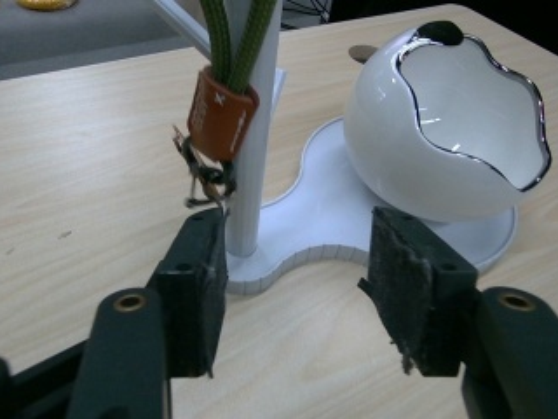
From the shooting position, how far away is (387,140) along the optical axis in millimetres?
219

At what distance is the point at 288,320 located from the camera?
0.22 metres

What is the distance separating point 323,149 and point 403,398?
0.19 meters

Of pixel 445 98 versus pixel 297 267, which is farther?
pixel 445 98

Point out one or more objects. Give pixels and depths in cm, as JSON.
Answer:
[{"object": "stand", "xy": [283, 236], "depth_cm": 24.6}, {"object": "white bowl", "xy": [457, 131], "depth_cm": 29.6}]

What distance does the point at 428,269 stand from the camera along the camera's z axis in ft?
0.24

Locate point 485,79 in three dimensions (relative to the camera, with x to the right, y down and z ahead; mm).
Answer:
(151, -95, 280)

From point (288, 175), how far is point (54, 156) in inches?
7.16

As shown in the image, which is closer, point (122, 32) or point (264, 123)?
point (264, 123)

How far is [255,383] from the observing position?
19.8cm

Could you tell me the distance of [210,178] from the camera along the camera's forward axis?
0.17 metres

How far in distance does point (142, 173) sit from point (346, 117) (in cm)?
15.6

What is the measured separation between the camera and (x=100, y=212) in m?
0.26

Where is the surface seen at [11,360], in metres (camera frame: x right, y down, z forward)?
(-0.138, 0.078, 0.189)

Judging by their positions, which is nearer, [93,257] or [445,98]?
[93,257]

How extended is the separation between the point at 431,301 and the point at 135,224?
0.22 m

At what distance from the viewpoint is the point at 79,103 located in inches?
13.03

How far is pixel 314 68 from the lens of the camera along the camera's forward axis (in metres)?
0.42
